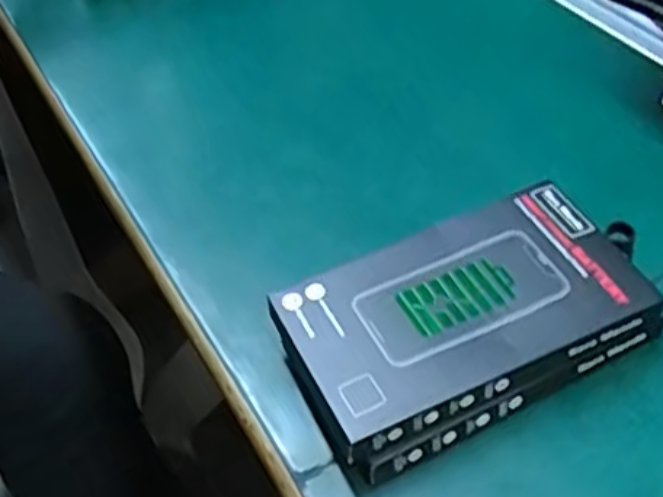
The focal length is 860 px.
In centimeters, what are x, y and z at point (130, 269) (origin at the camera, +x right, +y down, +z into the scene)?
(-27.4, 2.9, 117.6)

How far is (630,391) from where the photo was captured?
318 mm

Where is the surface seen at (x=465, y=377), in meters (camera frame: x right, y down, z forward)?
(0.047, 0.045, 0.297)

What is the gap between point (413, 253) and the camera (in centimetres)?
34.2

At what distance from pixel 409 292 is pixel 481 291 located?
0.090ft

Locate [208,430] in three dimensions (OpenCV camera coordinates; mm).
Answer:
(-156, 232, 1090)

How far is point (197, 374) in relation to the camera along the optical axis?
3.539 ft

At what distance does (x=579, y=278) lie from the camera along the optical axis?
32.5 centimetres

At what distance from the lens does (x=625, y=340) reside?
12.61 inches

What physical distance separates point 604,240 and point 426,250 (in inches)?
2.80

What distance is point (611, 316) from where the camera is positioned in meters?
0.313

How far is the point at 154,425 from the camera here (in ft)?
3.513

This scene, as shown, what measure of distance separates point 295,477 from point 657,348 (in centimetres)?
14.7

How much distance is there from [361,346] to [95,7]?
1.322ft

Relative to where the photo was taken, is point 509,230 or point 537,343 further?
point 509,230

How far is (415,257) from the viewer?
340 millimetres

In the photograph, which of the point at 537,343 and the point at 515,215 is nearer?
the point at 537,343

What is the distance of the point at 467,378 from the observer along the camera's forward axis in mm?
297

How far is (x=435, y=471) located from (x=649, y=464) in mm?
75

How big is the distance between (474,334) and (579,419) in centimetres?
5.0
